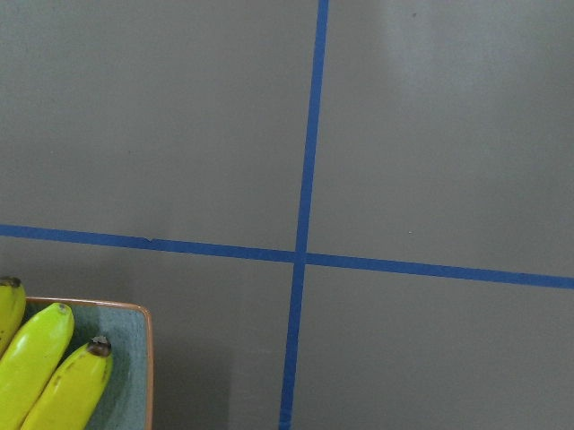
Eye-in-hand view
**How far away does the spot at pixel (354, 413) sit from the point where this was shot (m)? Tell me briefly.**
Along the camera's viewing axis, the spot at pixel (354, 413) is 0.347 m out.

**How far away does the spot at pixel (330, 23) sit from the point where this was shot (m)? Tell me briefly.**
Along the camera's viewing axis, the spot at pixel (330, 23) is 0.407 m out.

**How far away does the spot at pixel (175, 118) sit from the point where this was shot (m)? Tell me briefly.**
Along the camera's viewing axis, the spot at pixel (175, 118) is 0.389 m out.

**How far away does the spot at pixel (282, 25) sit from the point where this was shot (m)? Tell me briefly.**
Along the camera's viewing axis, the spot at pixel (282, 25) is 0.406 m out.

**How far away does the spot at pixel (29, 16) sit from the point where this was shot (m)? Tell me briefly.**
Along the camera's viewing axis, the spot at pixel (29, 16) is 0.405 m out.

